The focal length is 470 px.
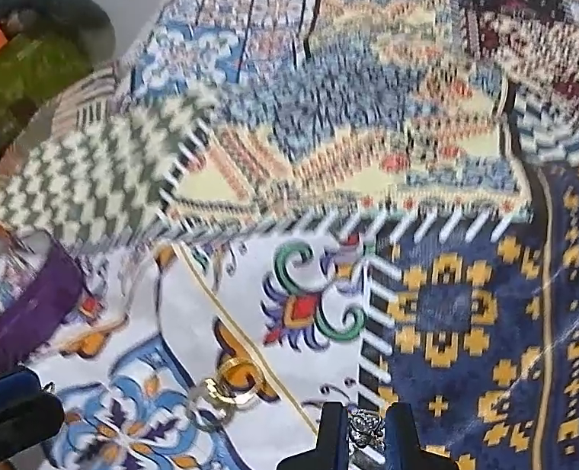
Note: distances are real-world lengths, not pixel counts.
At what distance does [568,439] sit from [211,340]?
0.142 meters

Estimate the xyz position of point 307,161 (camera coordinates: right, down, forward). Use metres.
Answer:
(0.009, -0.038, 0.240)

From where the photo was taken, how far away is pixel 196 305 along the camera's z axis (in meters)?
0.198

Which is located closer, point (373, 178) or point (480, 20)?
point (373, 178)

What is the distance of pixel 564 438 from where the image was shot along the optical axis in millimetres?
113

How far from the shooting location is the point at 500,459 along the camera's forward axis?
0.416 ft

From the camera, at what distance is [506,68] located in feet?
1.381

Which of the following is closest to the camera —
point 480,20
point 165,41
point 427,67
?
point 427,67

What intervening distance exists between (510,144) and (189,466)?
0.766ft

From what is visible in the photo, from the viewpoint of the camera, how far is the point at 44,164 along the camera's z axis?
0.344m

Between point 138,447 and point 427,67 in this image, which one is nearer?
point 138,447

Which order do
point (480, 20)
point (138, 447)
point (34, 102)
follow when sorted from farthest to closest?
point (34, 102)
point (480, 20)
point (138, 447)

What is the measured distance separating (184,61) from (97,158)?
0.788 ft

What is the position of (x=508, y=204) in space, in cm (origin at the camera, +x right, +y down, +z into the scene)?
(8.6, -1.4, 17.3)

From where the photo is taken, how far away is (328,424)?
0.104 meters

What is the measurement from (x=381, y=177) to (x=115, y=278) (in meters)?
0.146

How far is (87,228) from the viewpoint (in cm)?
28.2

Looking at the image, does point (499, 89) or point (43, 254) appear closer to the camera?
point (43, 254)

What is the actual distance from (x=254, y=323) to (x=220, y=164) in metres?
0.095

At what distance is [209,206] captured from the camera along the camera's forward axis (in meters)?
0.231

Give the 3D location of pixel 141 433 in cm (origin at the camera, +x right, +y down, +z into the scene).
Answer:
(-6.5, 8.1, 18.1)

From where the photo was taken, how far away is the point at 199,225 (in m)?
0.225

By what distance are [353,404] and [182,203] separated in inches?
5.11
